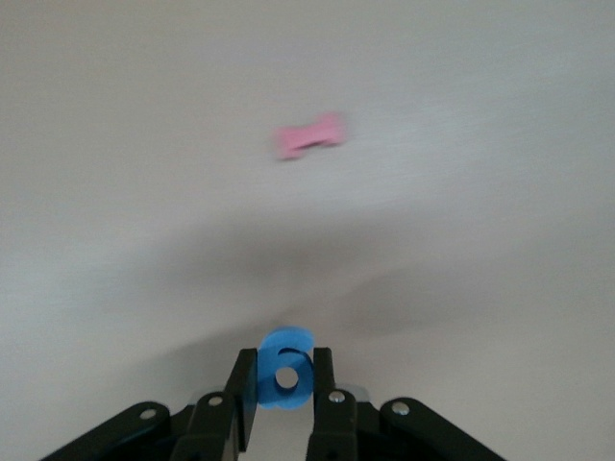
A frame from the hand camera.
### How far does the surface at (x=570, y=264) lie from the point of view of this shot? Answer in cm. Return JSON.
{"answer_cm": 19.4}

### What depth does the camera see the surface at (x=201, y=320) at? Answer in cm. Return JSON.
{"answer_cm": 20.6}

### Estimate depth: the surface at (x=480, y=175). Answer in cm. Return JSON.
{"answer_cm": 19.3}

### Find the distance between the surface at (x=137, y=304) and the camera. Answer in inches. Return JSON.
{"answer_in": 8.1}

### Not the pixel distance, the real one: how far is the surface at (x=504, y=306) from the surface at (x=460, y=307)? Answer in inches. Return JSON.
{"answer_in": 0.9}

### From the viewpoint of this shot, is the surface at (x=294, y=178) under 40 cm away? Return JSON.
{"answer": true}

